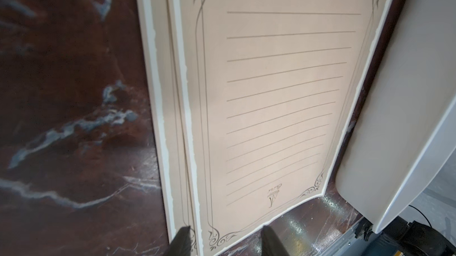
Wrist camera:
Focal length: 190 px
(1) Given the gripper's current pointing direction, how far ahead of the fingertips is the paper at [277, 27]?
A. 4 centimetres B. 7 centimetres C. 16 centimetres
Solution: B
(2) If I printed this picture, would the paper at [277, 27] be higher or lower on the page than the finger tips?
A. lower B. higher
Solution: B
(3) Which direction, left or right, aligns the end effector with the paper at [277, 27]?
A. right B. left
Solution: A
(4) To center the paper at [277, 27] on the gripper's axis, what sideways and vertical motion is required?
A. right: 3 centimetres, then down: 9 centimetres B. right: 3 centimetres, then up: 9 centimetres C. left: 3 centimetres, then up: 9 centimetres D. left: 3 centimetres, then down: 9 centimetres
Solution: B
